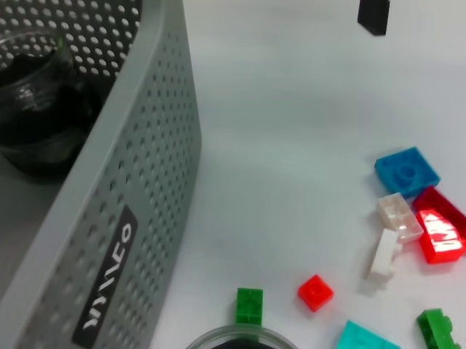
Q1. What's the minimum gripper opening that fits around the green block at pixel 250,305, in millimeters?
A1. Around 15 mm

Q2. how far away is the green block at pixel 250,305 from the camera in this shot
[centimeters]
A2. Around 26.4 cm

